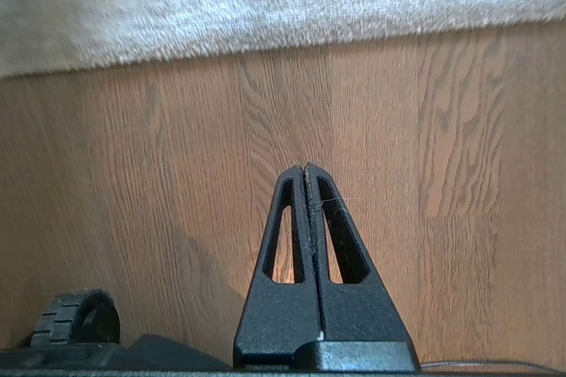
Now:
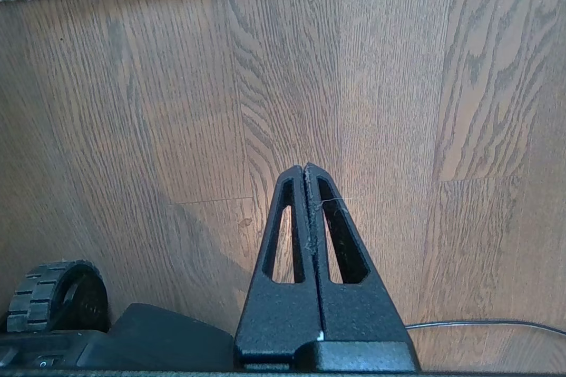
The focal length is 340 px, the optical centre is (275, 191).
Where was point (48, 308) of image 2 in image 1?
[69, 329]
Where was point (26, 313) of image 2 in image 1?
[49, 332]
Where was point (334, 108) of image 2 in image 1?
[329, 153]
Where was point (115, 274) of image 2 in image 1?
[128, 307]
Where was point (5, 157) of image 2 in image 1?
[47, 195]
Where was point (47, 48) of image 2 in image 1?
[96, 105]
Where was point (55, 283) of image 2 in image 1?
[77, 306]
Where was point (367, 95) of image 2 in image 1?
[356, 142]
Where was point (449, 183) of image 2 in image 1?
[434, 219]
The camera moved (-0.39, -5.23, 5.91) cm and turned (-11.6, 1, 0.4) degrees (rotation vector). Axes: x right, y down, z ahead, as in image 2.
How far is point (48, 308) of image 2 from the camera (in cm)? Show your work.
Same point in image 1: (69, 329)
Lens distortion: small
With the camera's turn undone = (69, 329) rotated by (11.6, -1, -0.4) degrees = (74, 256)
Parallax in y = 256 - 308 = -52 px
Pixels from centre = 256 - 191 = 65 px
Depth = (focal length * move down - pixels from centre * move ahead) / parallax = (340 * (-5.23) - 65 * 5.91) / (-52) = (-1778.2 - 384.15) / (-52) = -2162.35 / (-52) = 41.6 cm
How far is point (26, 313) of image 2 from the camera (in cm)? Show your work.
Same point in image 1: (49, 332)
Lens distortion: small
With the camera's turn undone = (49, 332) rotated by (11.6, -1, -0.4) degrees = (55, 259)
Parallax in y = 259 - 313 = -54 px
Pixels from centre = 259 - 191 = 68 px
Depth = (focal length * move down - pixels from centre * move ahead) / parallax = (340 * (-5.23) - 68 * 5.91) / (-54) = (-1778.2 - 401.88) / (-54) = -2180.08 / (-54) = 40.4 cm
